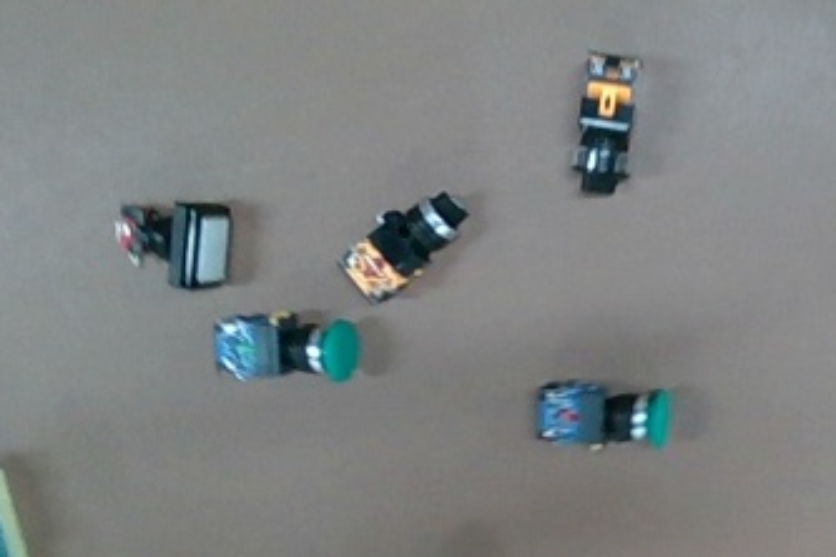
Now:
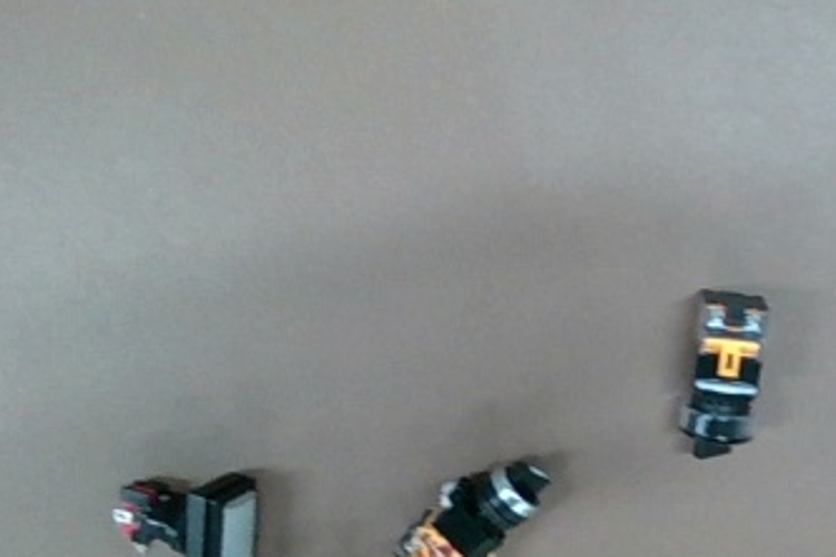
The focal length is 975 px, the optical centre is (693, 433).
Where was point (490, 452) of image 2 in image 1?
[420, 191]
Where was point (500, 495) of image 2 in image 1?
[426, 219]
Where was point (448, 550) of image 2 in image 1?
[380, 262]
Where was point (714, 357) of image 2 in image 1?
[595, 100]
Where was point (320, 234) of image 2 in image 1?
[288, 0]
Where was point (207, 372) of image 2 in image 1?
[195, 115]
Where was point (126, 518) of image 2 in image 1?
[125, 230]
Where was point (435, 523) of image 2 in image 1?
[371, 237]
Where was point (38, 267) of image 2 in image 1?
[65, 21]
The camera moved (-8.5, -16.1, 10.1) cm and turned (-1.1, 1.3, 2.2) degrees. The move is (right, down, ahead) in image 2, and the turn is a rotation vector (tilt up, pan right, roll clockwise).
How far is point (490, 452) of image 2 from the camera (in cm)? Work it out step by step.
In image 1: (420, 191)
Lens distortion: small
Corrected for the turn = (420, 191) rotated by (1.1, -1.3, -2.2) degrees = (385, 181)
Shift in y = 181 - 452 = -271 px
Pixels from centre = 181 - 433 = -252 px
Depth = (focal length * move down - pixels from centre * move ahead) / shift = (975 * (-16.1) - (-252) * 10.1) / (-271) = (-15697.5 - (-2545.2)) / (-271) = -13152.3 / (-271) = 48.5 cm
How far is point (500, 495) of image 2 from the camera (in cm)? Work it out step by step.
In image 1: (426, 219)
Lens distortion: small
Corrected for the turn = (426, 219) rotated by (1.1, -1.3, -2.2) degrees = (392, 209)
Shift in y = 209 - 495 = -286 px
Pixels from centre = 209 - 433 = -224 px
Depth = (focal length * move down - pixels from centre * move ahead) / shift = (975 * (-16.1) - (-224) * 10.1) / (-286) = (-15697.5 - (-2262.4)) / (-286) = -13435.1 / (-286) = 47.0 cm
